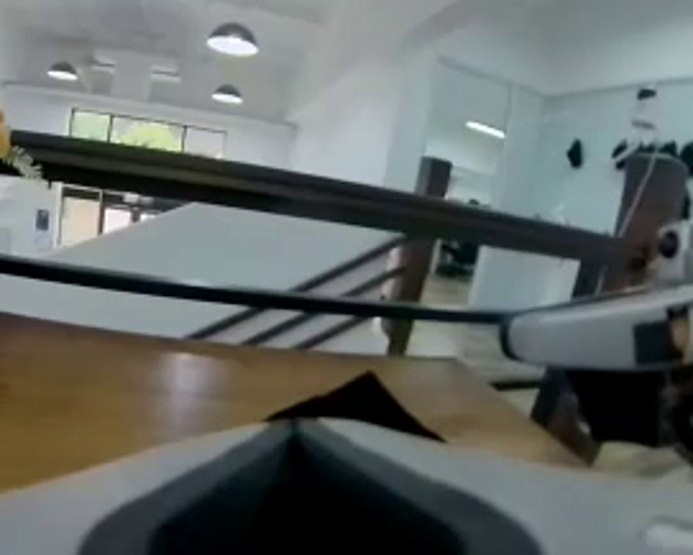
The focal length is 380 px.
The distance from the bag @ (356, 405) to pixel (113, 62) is 6.10m.
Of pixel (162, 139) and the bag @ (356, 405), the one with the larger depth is pixel (162, 139).
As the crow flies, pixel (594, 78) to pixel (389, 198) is 4.15m.
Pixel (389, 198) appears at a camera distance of 0.72m.
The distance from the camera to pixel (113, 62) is 4.42m.
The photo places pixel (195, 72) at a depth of 4.85m.
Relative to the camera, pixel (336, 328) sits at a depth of 2.30m.
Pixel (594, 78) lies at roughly 3.44m from the camera.
